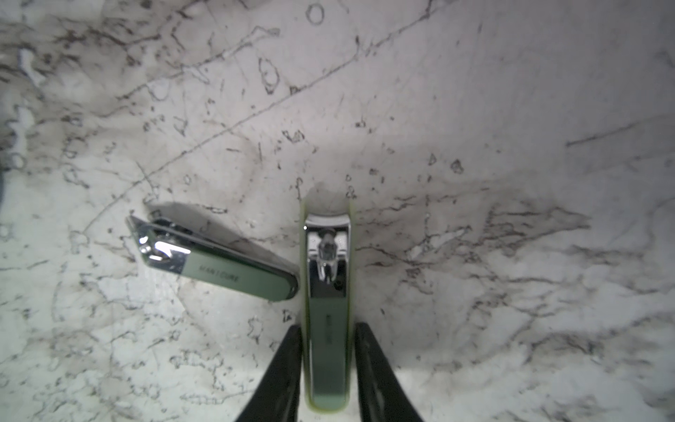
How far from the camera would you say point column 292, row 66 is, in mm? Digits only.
77

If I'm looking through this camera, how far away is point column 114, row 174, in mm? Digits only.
84

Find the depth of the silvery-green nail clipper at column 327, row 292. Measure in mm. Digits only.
84

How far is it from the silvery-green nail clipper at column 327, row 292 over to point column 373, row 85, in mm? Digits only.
68

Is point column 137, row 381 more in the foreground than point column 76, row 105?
no

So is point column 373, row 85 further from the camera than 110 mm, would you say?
no

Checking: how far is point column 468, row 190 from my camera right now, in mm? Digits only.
85

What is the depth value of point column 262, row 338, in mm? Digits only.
97

